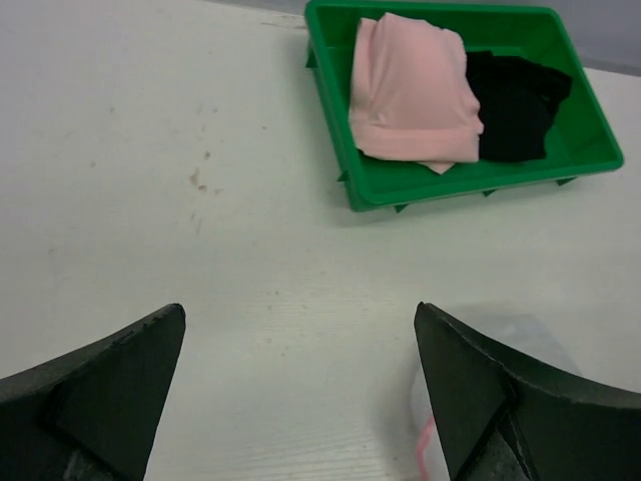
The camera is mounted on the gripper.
<question>Which has more distance from the camera: the green tray or the pink padded garment located at (415,105)? Format: JSON</question>
<answer>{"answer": "green tray"}</answer>
<question>please estimate depth for the black garment located at (519,92)
Report lengths in centimeters. Format: JSON</question>
<answer>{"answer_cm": 48.8}</answer>
<question>Tell me how wide the pink padded garment located at (415,105) is. Report lengths in centimeters. Format: JSON</question>
<answer>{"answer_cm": 15.5}</answer>
<question>How far apart are the green tray located at (582,147) and the black garment located at (519,92) in real space, point to point? Report lengths in centimeters. Format: JSON</question>
<answer>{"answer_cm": 12.4}</answer>
